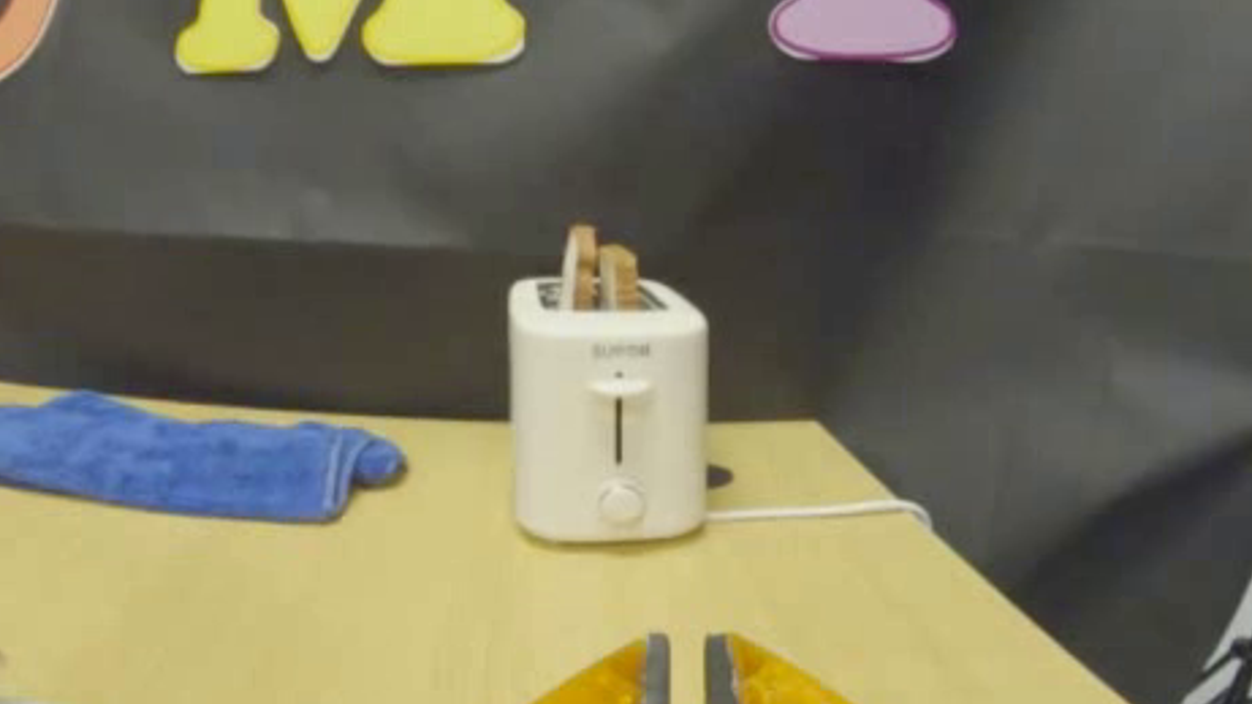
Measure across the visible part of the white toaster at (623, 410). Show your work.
Real span ≈ 12.0 cm
Edges: (511, 410), (707, 410)
Span in pixels = 707 − 511 = 196 px
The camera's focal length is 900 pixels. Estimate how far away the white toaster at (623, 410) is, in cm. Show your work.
Distance from the camera = focal length × real span ÷ span in pixels = 900 × 12.0 ÷ 196 = 55.1 cm
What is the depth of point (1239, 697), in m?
0.828
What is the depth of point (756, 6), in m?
0.678
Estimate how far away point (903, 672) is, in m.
0.380
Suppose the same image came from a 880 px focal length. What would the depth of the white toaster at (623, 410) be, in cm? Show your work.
Distance from the camera = focal length × real span ÷ span in pixels = 880 × 12.0 ÷ 196 = 53.9 cm
